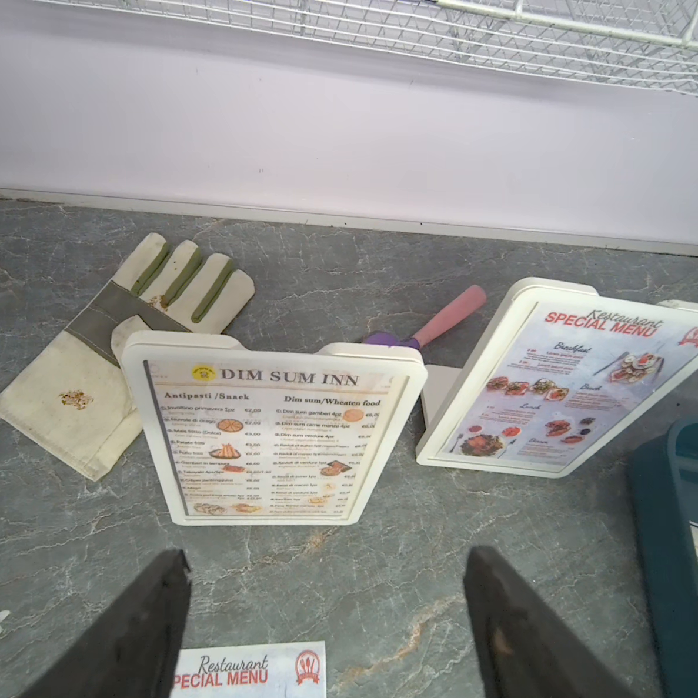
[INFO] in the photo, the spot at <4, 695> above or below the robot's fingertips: below
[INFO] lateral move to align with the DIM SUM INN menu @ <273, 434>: 0.030 m left
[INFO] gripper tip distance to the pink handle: 0.431 m
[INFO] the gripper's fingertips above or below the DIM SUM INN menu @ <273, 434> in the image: below
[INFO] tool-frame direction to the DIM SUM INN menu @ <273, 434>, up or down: down
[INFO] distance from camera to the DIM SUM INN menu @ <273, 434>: 0.265 m
